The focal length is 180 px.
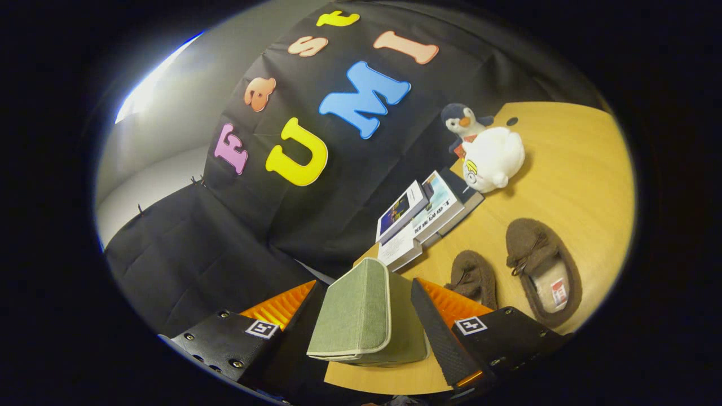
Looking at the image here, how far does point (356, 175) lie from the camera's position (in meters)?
0.863

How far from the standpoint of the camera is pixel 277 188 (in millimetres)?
953

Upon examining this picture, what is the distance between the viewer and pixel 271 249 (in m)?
1.044

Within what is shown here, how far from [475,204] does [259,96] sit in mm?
1170

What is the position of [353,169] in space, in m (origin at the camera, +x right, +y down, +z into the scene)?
(-0.062, -0.220, 0.851)

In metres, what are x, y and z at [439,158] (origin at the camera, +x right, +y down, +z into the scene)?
(0.327, -0.267, 0.754)

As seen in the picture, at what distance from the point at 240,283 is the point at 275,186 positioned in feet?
2.126

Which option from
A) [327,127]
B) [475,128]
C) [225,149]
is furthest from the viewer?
[225,149]

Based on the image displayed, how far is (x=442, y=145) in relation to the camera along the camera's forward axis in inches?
28.49

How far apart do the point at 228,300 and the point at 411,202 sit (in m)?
0.991

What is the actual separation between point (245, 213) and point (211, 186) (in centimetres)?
43.2

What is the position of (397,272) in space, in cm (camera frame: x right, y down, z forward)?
(10.1, 23.0, 55.7)

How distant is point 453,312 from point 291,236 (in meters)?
1.142

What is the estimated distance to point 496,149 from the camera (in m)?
0.329

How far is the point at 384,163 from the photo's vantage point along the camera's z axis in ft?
2.670

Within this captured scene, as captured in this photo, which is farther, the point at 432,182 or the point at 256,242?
the point at 256,242

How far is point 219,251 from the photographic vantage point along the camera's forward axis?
2.565ft

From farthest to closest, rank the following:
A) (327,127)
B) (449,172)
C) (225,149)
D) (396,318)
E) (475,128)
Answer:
(225,149)
(327,127)
(449,172)
(475,128)
(396,318)

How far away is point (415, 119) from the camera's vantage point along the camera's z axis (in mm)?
686

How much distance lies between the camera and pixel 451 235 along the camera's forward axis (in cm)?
45.5

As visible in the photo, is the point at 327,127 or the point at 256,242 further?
the point at 256,242

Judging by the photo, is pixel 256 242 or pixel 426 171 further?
pixel 256 242

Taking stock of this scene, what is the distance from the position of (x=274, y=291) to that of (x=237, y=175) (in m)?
0.835
